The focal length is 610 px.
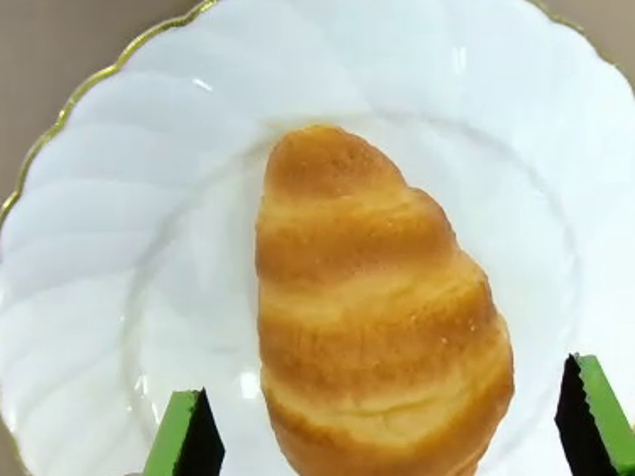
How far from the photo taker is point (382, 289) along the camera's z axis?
0.462 feet

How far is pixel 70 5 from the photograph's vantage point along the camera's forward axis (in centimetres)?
13.8

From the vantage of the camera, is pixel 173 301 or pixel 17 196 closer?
pixel 17 196

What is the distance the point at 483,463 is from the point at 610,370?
0.057 m

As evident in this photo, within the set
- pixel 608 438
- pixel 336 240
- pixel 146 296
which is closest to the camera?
pixel 608 438

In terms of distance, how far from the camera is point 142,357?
16.7 centimetres

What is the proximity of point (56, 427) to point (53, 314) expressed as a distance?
3.8 centimetres

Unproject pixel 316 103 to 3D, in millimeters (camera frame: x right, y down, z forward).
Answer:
(0, -33, 150)

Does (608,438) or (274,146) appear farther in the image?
(274,146)

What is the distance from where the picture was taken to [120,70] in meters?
0.135

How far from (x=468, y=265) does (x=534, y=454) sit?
10.0 cm

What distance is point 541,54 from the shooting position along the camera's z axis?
0.153 meters

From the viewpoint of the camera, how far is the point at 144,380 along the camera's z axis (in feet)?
0.556

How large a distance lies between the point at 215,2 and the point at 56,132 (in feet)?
0.161

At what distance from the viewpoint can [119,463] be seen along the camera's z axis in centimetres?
17.5

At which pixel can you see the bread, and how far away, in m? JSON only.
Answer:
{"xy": [377, 336], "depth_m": 0.140}

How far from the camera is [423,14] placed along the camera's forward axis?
0.474ft

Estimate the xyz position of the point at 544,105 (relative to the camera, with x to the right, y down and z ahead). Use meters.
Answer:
(0.063, -0.037, 0.160)
